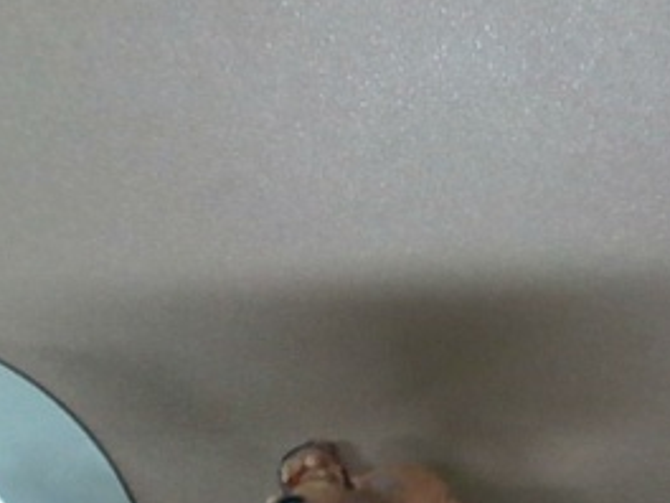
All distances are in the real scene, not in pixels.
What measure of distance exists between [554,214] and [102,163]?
0.088 m

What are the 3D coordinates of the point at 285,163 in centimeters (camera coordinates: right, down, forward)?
(-0.9, -1.7, 19.2)

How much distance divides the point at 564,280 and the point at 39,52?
0.362ft

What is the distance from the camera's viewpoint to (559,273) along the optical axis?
186 millimetres

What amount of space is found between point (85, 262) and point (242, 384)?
3.9cm

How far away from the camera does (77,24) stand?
19.6cm

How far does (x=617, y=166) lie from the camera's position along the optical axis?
18.2 cm

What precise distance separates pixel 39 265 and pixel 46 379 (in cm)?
2.3

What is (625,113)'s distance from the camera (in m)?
0.181

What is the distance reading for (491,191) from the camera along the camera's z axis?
0.187 metres

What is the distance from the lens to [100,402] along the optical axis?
20.1cm

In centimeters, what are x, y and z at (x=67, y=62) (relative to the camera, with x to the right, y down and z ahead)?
(-5.1, -3.7, 19.7)

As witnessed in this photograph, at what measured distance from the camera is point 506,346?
18.8 cm

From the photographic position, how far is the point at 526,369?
188 millimetres

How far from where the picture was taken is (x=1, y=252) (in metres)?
0.202

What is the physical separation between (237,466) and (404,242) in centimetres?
5.5

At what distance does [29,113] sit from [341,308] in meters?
0.071

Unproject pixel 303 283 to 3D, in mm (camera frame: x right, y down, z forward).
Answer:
(-6, 6, 193)
